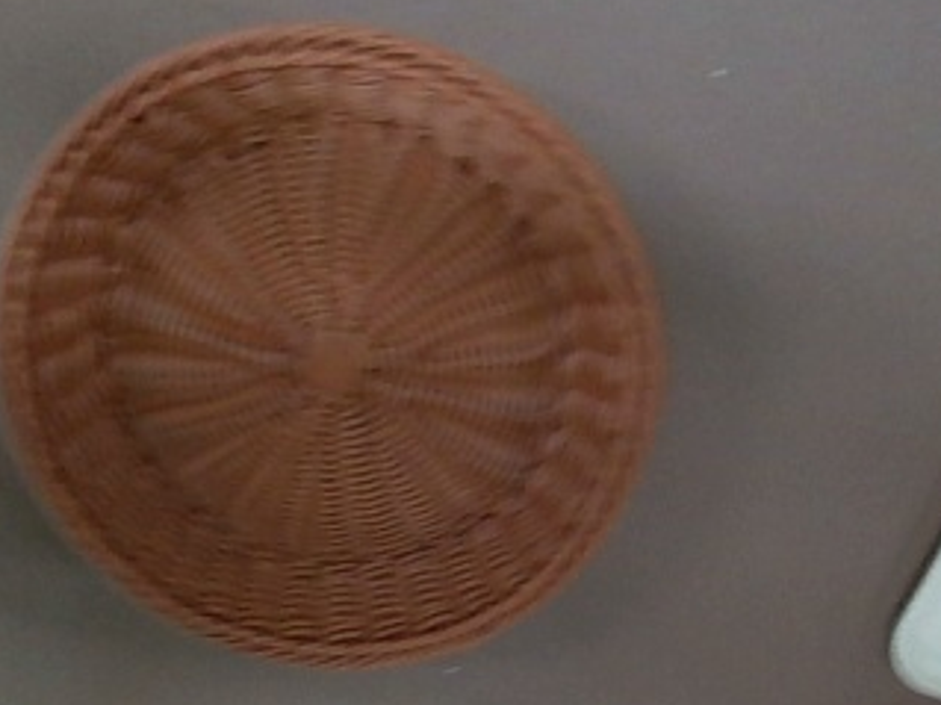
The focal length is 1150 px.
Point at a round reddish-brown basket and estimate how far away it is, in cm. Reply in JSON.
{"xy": [331, 323], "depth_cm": 54.0}
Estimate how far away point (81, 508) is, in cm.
54.2
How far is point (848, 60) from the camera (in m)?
0.484
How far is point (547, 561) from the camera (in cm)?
53.9
